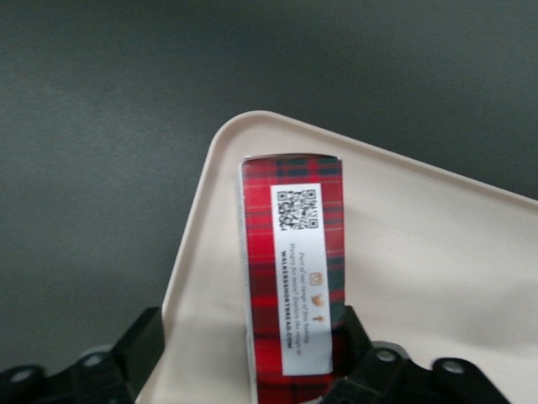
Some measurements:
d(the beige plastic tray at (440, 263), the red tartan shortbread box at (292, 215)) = 17 centimetres.
